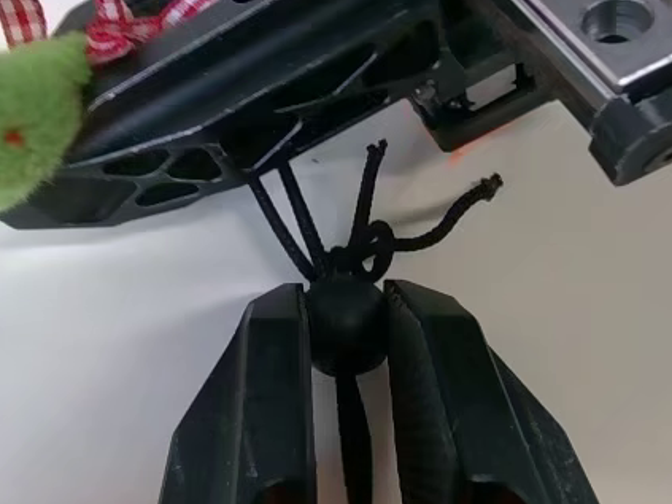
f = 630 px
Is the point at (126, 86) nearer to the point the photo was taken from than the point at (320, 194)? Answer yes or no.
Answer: Yes
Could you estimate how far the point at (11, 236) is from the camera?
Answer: Around 11.4 cm
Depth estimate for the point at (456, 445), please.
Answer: Around 6.4 cm
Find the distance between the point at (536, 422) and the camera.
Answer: Around 6.9 cm
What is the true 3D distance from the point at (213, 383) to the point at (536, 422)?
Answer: Around 3.6 cm
